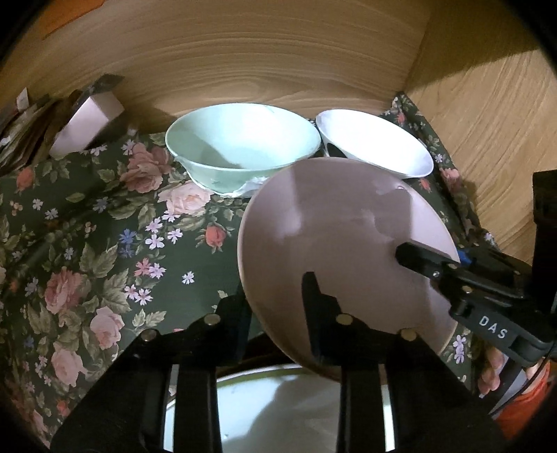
Range to the wooden back wall at (261, 62)? Answer in millimetres. Number only. 199
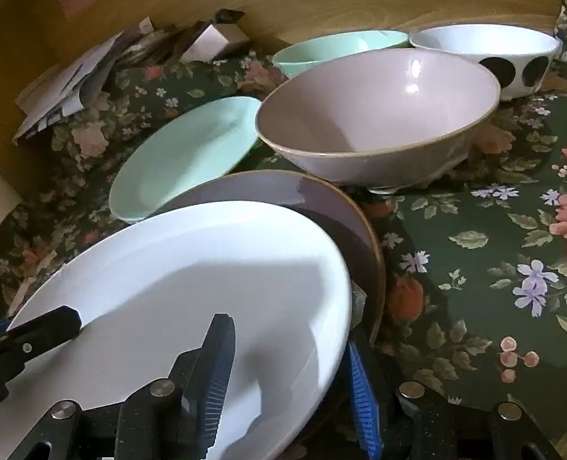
Range to the mauve plate at (325, 210)? Answer in millimetres. Number only. 179
